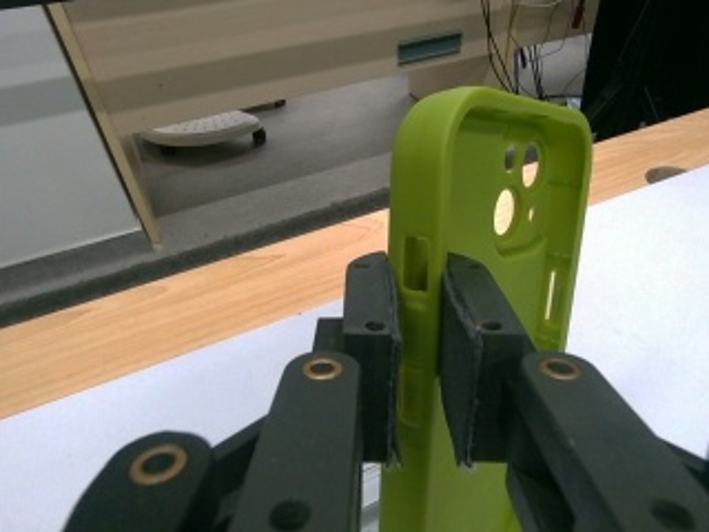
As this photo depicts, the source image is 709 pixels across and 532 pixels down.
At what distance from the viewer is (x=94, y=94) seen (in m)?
1.099

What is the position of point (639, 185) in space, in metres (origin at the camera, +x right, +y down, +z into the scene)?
(0.246, -0.070, 0.407)

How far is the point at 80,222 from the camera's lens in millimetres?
1245

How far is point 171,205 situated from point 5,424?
4.522ft

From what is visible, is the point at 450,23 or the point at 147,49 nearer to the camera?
the point at 147,49

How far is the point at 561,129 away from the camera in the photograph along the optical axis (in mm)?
124

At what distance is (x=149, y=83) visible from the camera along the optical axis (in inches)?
44.95

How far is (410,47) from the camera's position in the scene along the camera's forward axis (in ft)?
4.485

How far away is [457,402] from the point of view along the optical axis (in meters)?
0.078

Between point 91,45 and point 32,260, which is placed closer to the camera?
point 91,45

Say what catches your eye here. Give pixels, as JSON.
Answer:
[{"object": "case", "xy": [492, 222]}]

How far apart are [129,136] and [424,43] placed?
84.2 cm

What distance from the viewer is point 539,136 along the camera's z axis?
0.125 metres

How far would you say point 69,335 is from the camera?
311 millimetres

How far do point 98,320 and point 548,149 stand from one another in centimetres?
29.9

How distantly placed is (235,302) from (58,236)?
1.148m

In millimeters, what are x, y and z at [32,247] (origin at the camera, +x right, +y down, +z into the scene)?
(-819, -48, 1231)

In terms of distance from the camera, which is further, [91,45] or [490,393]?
[91,45]
